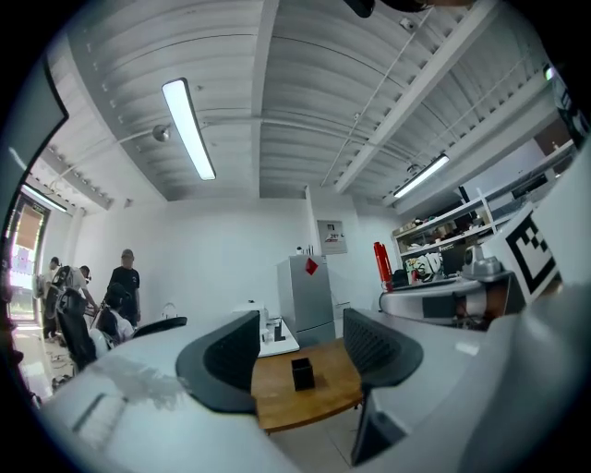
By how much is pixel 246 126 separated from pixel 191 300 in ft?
7.623

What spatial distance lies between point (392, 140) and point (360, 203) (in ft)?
4.785

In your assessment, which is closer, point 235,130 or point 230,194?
point 235,130

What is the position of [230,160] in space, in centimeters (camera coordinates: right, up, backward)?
(-92.2, 107.1, -165.6)

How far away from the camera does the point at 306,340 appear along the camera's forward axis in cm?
127.1

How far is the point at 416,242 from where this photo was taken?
2585mm

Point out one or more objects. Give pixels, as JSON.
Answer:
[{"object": "pen holder", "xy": [302, 371]}, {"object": "marker", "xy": [380, 266]}]

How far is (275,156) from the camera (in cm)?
173.8

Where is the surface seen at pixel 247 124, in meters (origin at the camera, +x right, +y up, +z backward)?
(-0.539, 1.236, -1.212)

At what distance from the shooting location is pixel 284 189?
2.453m

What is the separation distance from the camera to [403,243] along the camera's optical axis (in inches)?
98.24

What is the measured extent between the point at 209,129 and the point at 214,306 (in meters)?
2.200

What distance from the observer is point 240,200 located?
2.187m

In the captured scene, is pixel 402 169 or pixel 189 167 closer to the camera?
pixel 189 167

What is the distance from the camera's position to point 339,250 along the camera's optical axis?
6.879ft

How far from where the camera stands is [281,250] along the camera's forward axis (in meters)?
2.081

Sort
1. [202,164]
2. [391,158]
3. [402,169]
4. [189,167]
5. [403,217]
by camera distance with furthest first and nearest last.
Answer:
1. [403,217]
2. [402,169]
3. [391,158]
4. [189,167]
5. [202,164]

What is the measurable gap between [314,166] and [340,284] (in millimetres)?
1813
